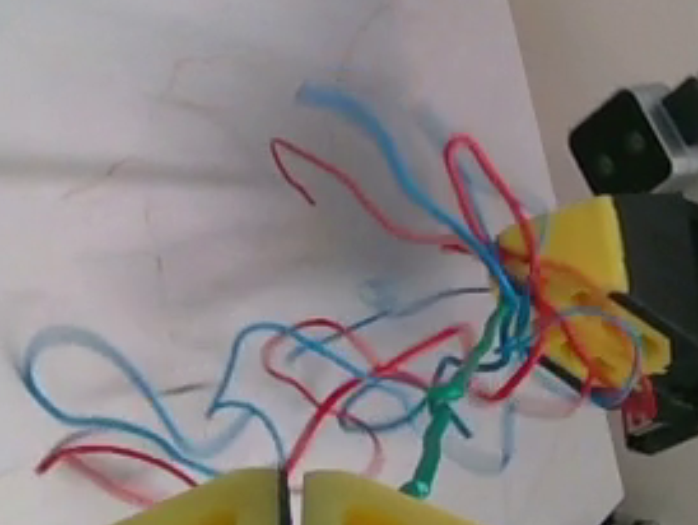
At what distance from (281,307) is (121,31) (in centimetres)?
12.0

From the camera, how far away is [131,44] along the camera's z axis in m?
0.33

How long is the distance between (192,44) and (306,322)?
0.12 metres

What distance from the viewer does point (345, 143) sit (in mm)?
452

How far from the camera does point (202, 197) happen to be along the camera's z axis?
35.0 cm

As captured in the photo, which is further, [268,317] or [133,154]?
[268,317]

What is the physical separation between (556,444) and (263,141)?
308 millimetres

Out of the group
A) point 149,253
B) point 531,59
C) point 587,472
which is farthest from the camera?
point 531,59

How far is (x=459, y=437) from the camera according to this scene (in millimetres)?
497

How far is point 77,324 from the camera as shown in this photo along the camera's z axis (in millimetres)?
287

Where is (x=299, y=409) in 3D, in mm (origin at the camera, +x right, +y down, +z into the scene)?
(-19, 53, 379)

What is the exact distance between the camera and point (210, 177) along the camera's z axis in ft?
1.17

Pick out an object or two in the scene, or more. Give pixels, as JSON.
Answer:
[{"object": "green cable", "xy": [441, 416]}]

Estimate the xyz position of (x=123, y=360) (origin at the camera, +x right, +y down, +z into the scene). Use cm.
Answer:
(-6.8, 2.9, 30.2)

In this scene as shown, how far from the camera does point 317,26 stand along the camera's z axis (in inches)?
17.69

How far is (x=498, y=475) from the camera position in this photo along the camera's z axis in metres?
0.53

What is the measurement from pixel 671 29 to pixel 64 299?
579 mm

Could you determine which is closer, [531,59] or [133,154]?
[133,154]
